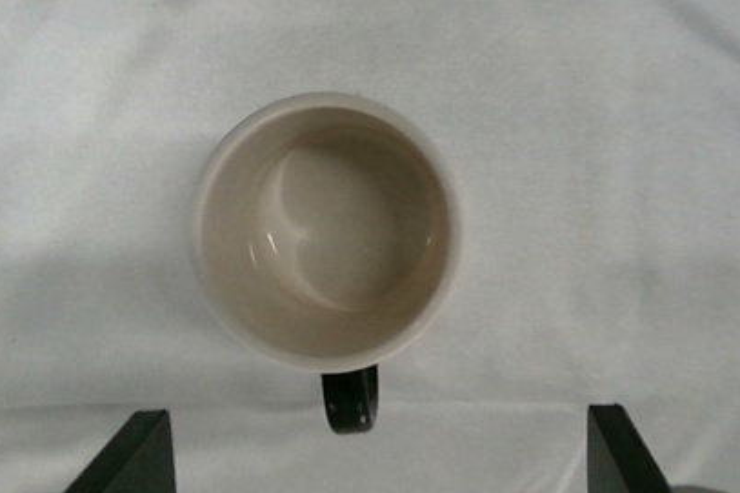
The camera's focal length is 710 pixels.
width of the cup seen at <326, 213> in scene (inches)	4
depth at the cup seen at <326, 213> (inches)	13
